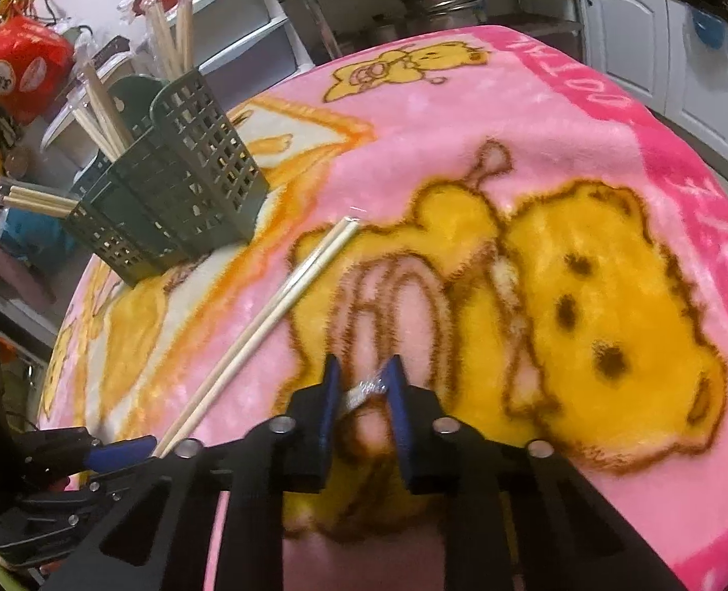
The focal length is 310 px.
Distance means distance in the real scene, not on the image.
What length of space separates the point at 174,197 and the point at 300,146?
12.8cm

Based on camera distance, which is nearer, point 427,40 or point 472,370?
point 472,370

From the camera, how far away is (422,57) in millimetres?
303

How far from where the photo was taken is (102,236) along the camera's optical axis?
0.19m

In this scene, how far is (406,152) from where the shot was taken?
0.574 feet

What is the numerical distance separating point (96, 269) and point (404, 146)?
48.6cm

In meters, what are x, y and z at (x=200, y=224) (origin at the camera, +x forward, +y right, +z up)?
(0.192, -0.115, 0.049)

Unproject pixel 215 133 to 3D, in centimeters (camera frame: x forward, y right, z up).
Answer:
(17.3, -10.0, 10.9)

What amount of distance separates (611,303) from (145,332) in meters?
0.29

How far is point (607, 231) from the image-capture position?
0.366 feet

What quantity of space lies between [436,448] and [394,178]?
14.9 cm

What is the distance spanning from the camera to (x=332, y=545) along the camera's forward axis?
3.48 inches

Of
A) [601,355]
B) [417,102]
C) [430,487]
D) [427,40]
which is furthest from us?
[427,40]

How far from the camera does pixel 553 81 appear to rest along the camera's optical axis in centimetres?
19.1

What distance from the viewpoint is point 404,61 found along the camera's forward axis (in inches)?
12.20

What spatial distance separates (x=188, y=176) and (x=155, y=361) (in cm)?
12.5

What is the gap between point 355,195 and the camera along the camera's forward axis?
0.598 feet

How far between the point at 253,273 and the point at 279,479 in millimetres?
141

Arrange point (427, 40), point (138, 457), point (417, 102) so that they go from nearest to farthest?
point (138, 457) < point (417, 102) < point (427, 40)

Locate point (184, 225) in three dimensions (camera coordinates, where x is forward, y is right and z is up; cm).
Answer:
(19.3, -12.9, 4.9)

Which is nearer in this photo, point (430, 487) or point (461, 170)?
point (430, 487)

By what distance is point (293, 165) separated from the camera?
238 millimetres
